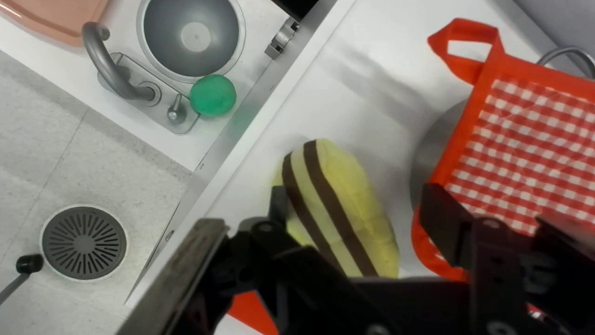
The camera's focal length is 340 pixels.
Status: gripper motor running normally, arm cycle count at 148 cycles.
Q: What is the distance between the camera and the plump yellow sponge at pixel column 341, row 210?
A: Roughly 0.165 meters.
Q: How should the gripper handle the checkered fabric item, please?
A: Pinch it by its loop and lift gently.
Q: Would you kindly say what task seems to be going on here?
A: The gripper seems to be reaching for a soft yellow item with brown stripes on a white surface.
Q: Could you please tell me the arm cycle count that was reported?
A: 148 cycles
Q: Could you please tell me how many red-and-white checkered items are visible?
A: One
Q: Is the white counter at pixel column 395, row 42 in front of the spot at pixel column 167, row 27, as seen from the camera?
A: Yes.
